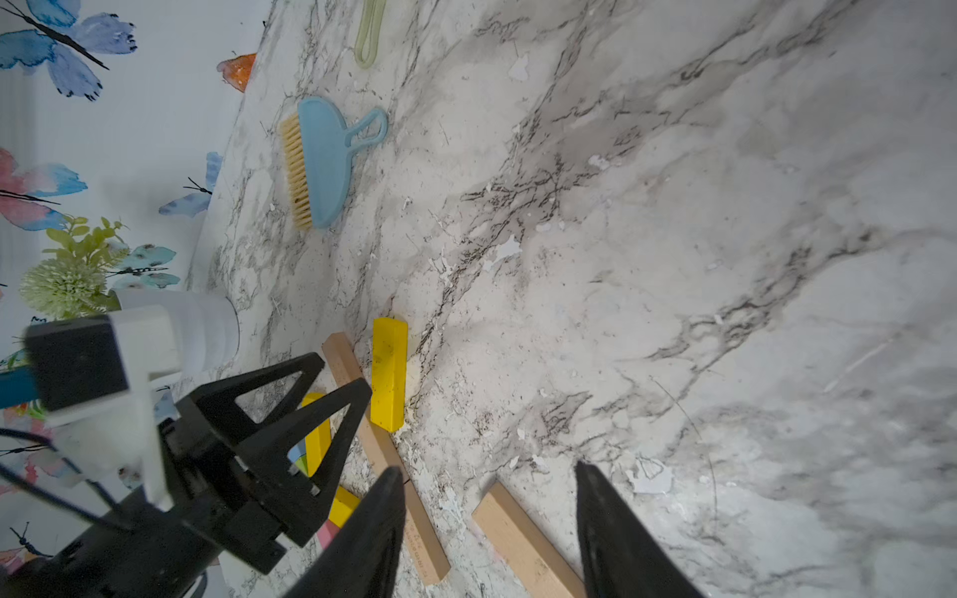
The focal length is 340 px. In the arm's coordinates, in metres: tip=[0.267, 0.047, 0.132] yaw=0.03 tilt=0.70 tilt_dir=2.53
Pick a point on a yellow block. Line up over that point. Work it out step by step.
Yellow block: at (390, 331)
Where the gripper would land: (602, 374)
Gap right in the image ~ -0.170 m
Gap up in the image ~ 0.010 m
Image right, in the arm's axes = (cos(yaw), sin(yaw)) = (cos(0.03), sin(0.03)) = (1.000, 0.030)
Image up, in the arm's axes = (-sin(yaw), cos(yaw)) = (-0.030, 1.000)
Move = gap right * image right + gap up * image up = -0.170 * (1.000, 0.030) + 0.010 * (-0.030, 1.000) = (-0.170, 0.005) m
Target = tip + move = (0.267, 0.047) + (-0.170, 0.005) = (0.097, 0.052) m
Distance to move = sqrt((-0.170)**2 + 0.005**2) = 0.170 m
Lined up to begin with (within 0.02 m)? 0.170 >= 0.02, so no
